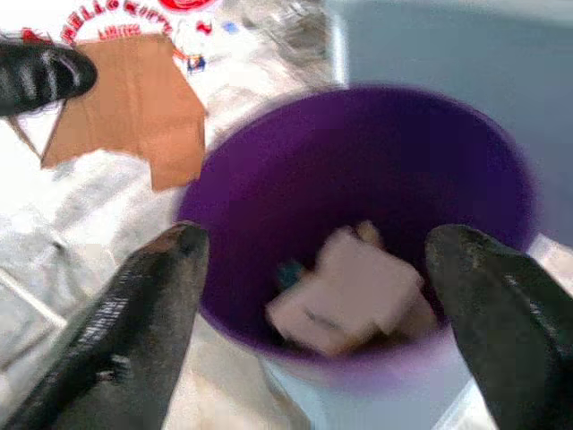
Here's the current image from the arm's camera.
Measured from the camera, the surface at (529, 303) is 63 millimetres away.
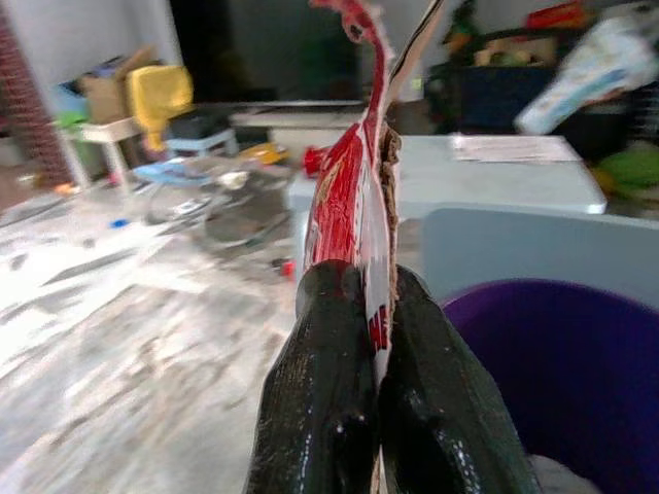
Measured from the camera, the surface at (643, 292) is 483 millimetres away.
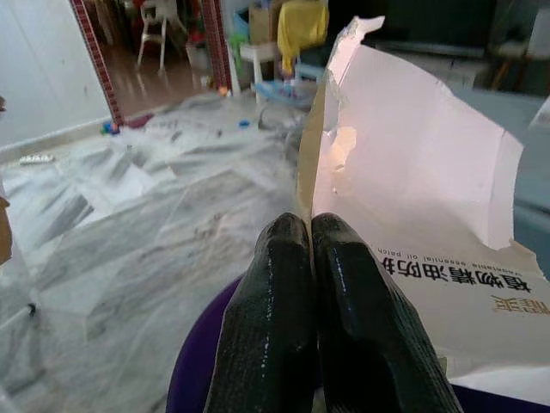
Measured from the camera, the surface at (522, 122) is 884 millimetres away.
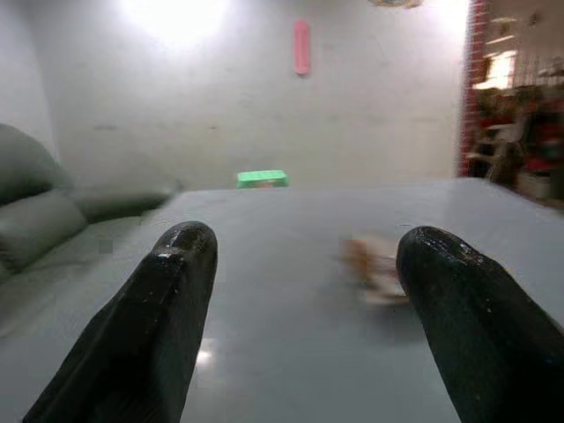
Measured from the camera, the surface at (282, 376) is 284 millimetres away.
